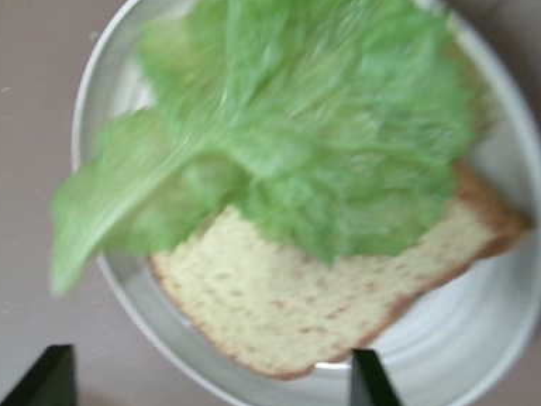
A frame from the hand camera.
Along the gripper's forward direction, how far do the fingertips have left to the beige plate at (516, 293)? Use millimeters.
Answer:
21 millimeters
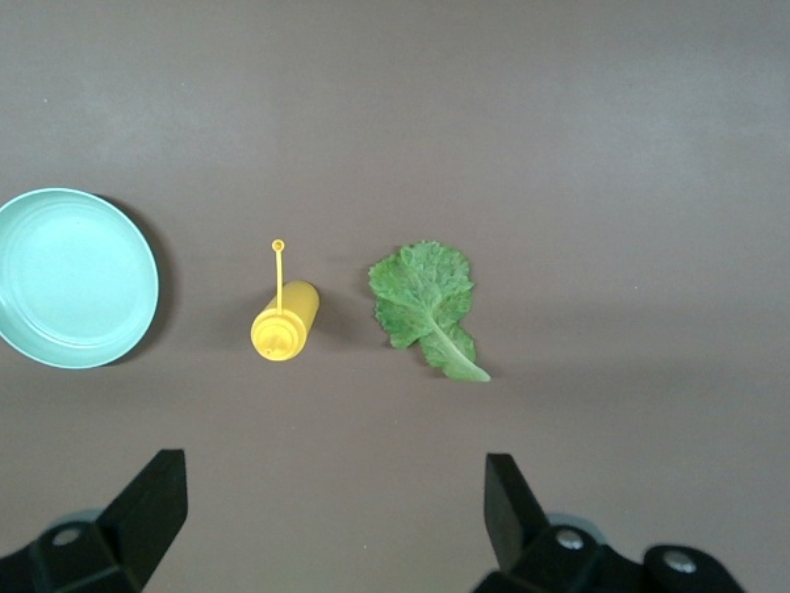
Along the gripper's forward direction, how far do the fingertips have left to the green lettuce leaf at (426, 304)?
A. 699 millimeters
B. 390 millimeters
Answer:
B
